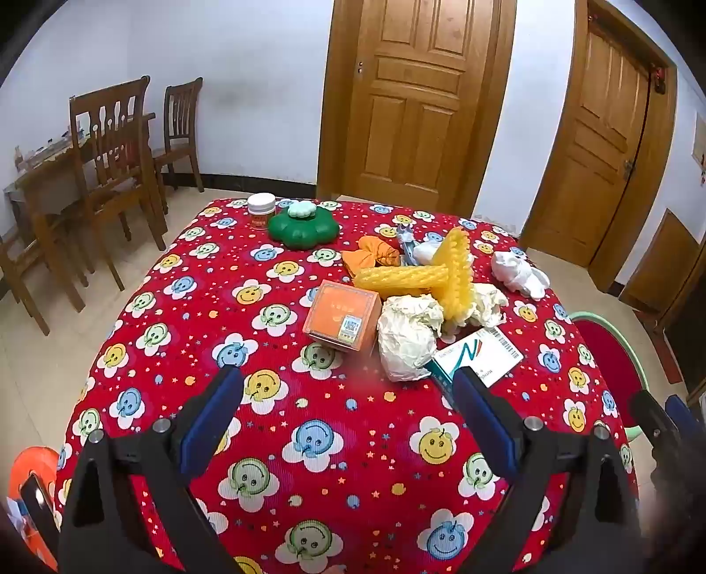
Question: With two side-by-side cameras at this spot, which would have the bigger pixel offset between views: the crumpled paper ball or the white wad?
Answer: the crumpled paper ball

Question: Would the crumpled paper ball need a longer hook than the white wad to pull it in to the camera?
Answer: no

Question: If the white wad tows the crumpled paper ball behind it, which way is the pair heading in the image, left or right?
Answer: right

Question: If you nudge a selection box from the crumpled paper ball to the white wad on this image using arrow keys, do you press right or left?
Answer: right

